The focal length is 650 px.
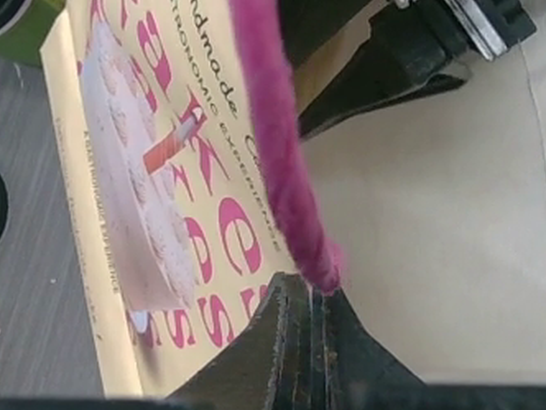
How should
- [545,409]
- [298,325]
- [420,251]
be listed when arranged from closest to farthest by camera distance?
[545,409]
[298,325]
[420,251]

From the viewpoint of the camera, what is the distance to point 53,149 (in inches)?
19.02

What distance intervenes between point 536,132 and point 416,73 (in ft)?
0.728

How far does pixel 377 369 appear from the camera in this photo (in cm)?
8.8

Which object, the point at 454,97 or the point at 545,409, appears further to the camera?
the point at 454,97

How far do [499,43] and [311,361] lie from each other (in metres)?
0.116

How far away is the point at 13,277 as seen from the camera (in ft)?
1.571

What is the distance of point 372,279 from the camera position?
1.297 ft

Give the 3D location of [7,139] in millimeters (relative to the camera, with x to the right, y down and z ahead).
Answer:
(-197, -49, 496)

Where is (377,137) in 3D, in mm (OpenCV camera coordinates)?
(66, -43, 405)

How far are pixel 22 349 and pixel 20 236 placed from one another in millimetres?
81

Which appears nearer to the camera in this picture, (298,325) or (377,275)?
(298,325)

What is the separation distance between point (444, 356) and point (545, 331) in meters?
0.059

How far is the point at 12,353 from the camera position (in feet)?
1.546

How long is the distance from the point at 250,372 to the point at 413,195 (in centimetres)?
32.0

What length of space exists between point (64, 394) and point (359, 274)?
0.223 m

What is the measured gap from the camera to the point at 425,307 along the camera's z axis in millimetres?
383

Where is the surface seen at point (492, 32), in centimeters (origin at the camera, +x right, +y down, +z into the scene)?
(5.9, -4.7, 17.0)

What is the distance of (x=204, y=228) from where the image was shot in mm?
189

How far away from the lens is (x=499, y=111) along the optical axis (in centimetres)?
38.6

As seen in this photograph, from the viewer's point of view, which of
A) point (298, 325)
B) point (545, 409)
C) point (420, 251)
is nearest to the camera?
point (545, 409)

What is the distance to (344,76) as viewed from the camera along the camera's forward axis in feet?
0.770
